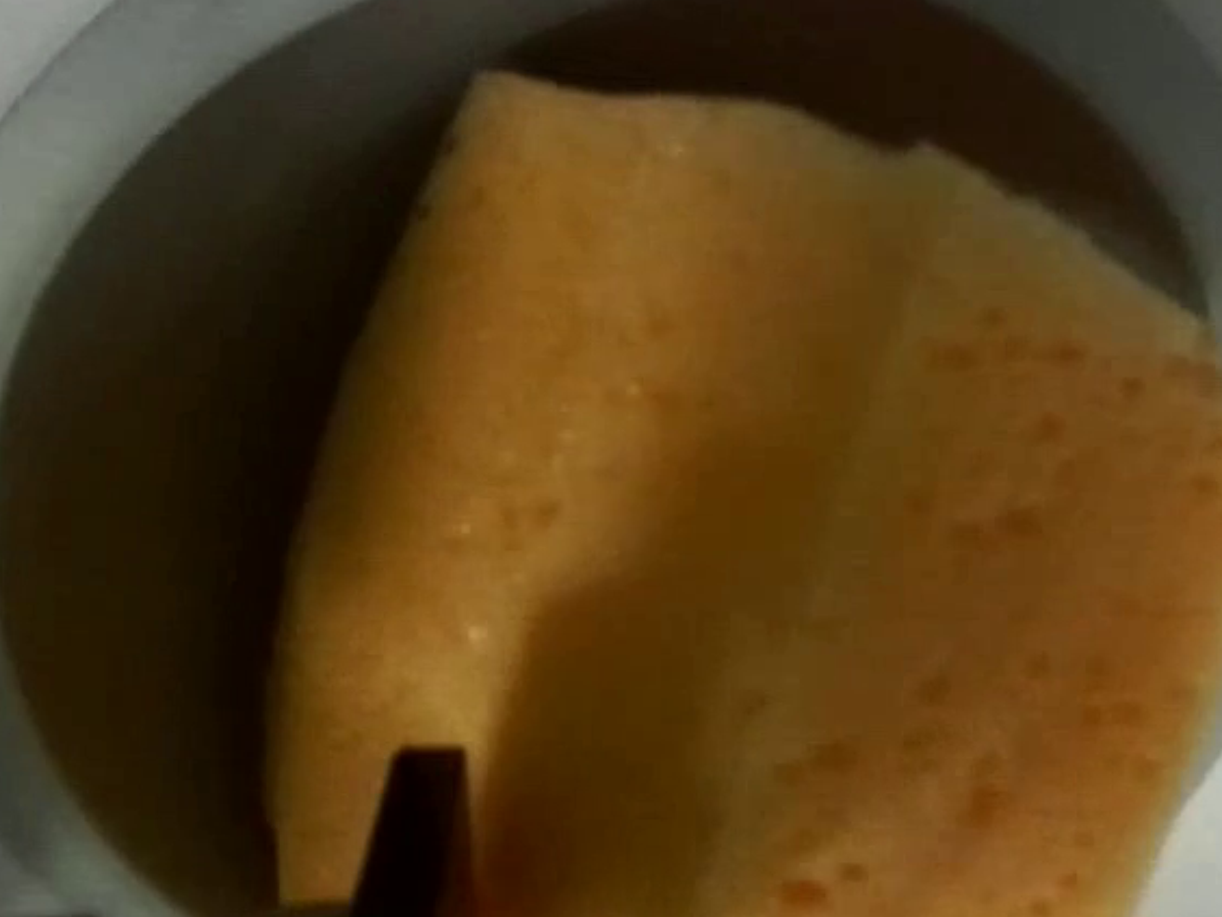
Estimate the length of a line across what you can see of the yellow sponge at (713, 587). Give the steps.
Physical size ≈ 9.4 cm
Opposite edges: (332, 415), (1179, 797)
Size in pixels = √((1179 - 332)² + (797 - 415)²) = 929 px
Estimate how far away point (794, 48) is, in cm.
15.4
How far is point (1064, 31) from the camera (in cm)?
15.5
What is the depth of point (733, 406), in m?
0.143
